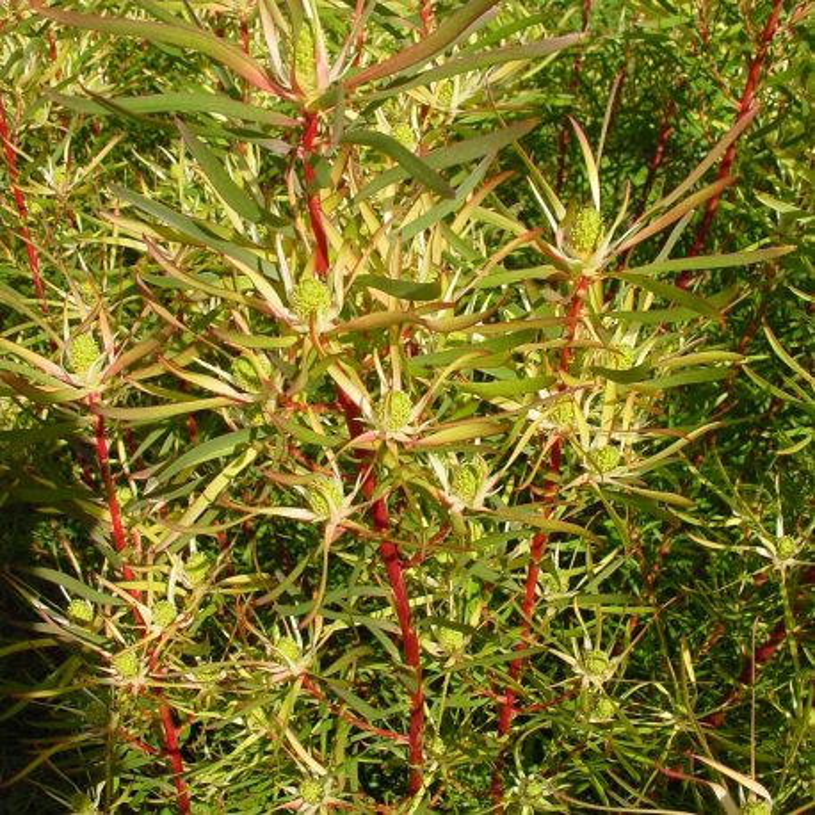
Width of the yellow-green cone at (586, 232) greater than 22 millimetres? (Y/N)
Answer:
N
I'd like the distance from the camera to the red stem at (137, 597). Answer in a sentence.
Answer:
The photo places the red stem at (137, 597) at a depth of 545 millimetres.
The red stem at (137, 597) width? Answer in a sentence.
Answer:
To fit around the red stem at (137, 597), the fingers should spread 5 millimetres.
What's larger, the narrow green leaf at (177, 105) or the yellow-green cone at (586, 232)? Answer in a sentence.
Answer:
Taking the narrow green leaf at (177, 105) and the yellow-green cone at (586, 232) at their real sizes, the bigger is the narrow green leaf.
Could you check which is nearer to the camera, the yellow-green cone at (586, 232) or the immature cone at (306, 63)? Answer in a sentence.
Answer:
Depth-wise, of the yellow-green cone at (586, 232) and the immature cone at (306, 63), the nearer is the immature cone.
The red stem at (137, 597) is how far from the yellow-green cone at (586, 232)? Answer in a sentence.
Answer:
The distance of the yellow-green cone at (586, 232) from the red stem at (137, 597) is about 218 millimetres.
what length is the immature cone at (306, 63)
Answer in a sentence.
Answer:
Measured along its longest side, the immature cone at (306, 63) is about 21 millimetres.
